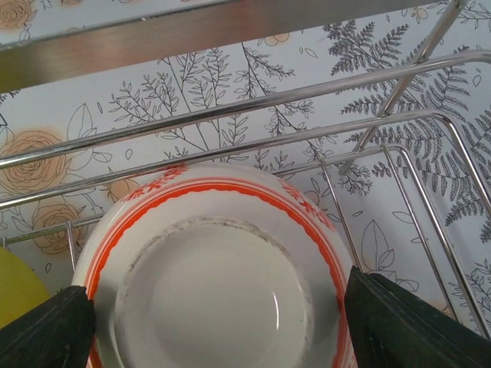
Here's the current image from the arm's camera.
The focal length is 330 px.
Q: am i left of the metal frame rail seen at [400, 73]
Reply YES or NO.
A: YES
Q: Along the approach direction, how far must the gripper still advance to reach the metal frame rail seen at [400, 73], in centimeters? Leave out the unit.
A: 3.9
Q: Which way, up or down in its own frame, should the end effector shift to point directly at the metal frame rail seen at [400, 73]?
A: up
